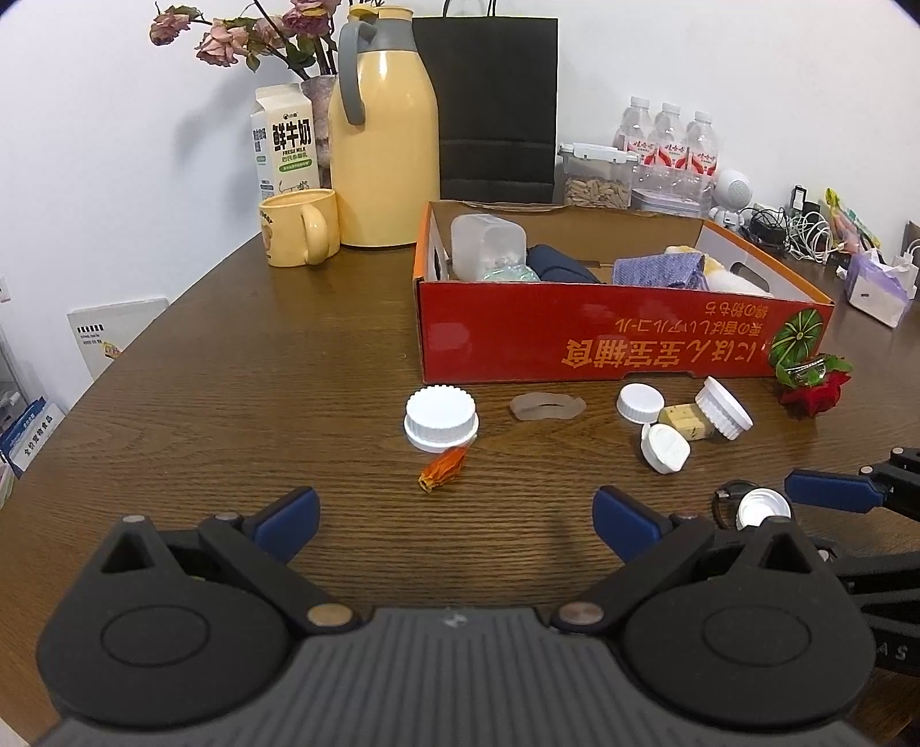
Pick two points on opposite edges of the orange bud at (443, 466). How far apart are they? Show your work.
Real size ~ 3.2 cm
Opposite edges: (420, 486), (469, 446)
Apparent size = sqrt((469 - 420)**2 + (486 - 446)**2) = 63 px
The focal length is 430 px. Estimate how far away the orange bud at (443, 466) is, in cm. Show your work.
Depth = focal length * real size / apparent size = 430 * 3.2 / 63 = 21.8 cm
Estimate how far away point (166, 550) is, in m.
0.068
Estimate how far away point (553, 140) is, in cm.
54.0
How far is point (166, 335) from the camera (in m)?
0.341
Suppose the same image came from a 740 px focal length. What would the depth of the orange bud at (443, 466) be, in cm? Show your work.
Depth = focal length * real size / apparent size = 740 * 3.2 / 63 = 37.6 cm
